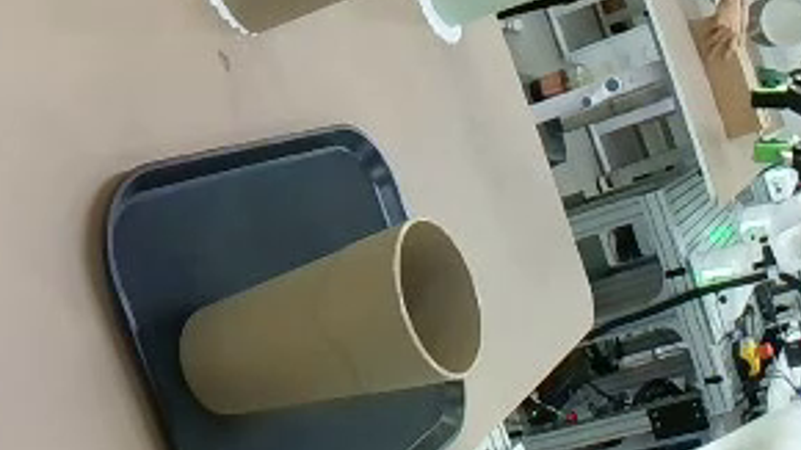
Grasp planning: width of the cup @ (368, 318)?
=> 0.072 m
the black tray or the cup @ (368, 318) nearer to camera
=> the cup
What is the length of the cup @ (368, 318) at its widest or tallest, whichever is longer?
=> 0.172 m
